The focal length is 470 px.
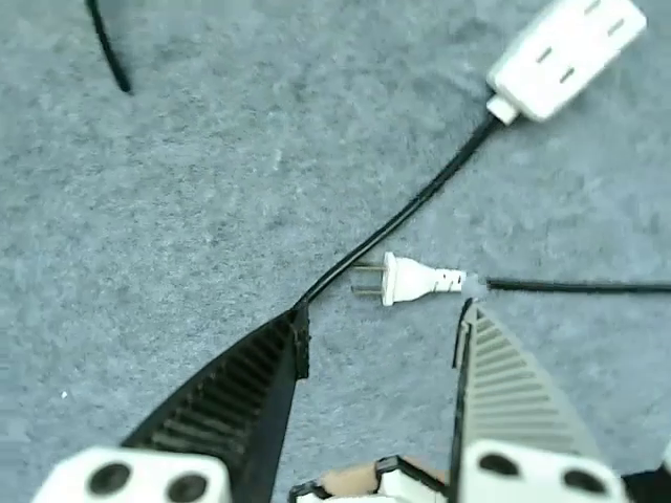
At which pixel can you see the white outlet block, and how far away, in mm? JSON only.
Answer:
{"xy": [566, 47], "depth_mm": 171}

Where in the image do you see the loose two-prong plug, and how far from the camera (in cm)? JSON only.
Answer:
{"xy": [409, 281], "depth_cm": 21.8}

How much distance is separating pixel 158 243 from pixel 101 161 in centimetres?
4.3

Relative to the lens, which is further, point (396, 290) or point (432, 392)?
point (432, 392)

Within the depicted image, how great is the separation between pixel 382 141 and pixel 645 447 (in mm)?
224

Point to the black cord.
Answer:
[419, 200]

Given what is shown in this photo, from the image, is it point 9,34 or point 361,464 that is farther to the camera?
point 361,464

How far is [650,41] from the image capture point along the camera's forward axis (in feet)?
0.614

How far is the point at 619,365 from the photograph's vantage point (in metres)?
0.243

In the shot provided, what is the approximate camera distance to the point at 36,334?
243 mm

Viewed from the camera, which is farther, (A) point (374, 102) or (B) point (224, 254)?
(B) point (224, 254)

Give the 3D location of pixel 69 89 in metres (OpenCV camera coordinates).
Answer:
(-0.112, -0.068, 0.199)

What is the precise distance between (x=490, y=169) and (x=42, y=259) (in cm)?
21.3

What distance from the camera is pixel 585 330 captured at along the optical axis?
236mm

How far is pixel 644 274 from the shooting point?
0.733ft

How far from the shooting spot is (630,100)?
7.68 inches

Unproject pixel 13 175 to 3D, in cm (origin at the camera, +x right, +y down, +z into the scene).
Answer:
(-14.5, -3.4, 21.3)

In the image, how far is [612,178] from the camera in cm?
20.7

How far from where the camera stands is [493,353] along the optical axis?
0.104 m

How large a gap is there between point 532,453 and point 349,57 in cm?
16.2
